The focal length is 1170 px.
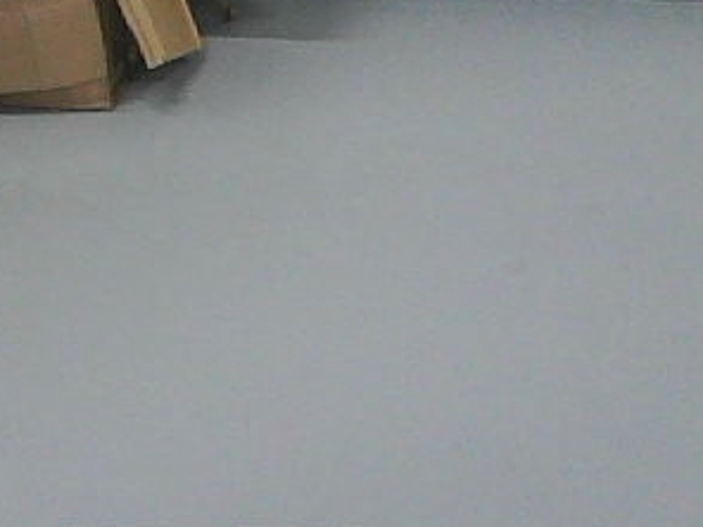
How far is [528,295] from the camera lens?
167.4 cm

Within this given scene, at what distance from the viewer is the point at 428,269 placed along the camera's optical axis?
1.71 m

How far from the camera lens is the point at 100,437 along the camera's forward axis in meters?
1.39

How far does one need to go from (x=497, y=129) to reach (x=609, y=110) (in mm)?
212

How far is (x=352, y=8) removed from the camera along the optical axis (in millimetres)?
2457

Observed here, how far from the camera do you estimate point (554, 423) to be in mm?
1464

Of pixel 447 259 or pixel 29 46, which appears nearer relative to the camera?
pixel 447 259

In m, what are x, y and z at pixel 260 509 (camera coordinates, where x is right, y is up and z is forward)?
(-0.102, -0.278, 1.316)

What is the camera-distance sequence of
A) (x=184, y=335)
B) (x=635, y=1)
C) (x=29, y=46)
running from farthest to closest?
(x=635, y=1)
(x=29, y=46)
(x=184, y=335)

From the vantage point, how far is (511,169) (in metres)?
1.95

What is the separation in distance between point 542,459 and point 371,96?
924 mm

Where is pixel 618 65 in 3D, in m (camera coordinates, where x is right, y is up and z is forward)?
(0.488, 0.367, 2.278)

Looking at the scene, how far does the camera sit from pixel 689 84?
7.270 ft

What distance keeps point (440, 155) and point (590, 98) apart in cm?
34.6

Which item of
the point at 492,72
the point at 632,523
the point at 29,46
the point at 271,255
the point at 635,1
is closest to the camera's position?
the point at 632,523

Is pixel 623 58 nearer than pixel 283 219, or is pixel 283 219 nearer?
pixel 283 219

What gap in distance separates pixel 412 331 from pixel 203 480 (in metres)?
0.39

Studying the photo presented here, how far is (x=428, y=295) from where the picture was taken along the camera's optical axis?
1.66m

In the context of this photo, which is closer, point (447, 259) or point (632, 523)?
point (632, 523)

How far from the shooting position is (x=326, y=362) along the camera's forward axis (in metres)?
1.53

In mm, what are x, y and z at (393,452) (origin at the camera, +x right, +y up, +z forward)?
(49, -224, 1404)

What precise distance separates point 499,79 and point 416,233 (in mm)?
540

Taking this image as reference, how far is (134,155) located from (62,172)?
0.13 meters
